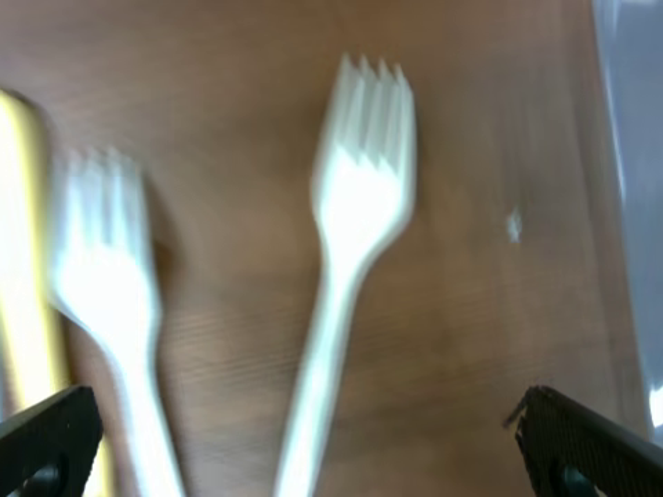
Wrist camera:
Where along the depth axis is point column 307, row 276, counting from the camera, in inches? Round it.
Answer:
About 6 in.
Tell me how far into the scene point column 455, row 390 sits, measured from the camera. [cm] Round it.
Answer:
About 17 cm.
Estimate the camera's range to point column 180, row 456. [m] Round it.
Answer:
About 0.16 m.
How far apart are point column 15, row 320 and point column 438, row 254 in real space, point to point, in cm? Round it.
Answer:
About 14 cm.
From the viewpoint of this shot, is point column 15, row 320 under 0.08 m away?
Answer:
No.
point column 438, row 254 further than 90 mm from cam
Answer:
Yes.
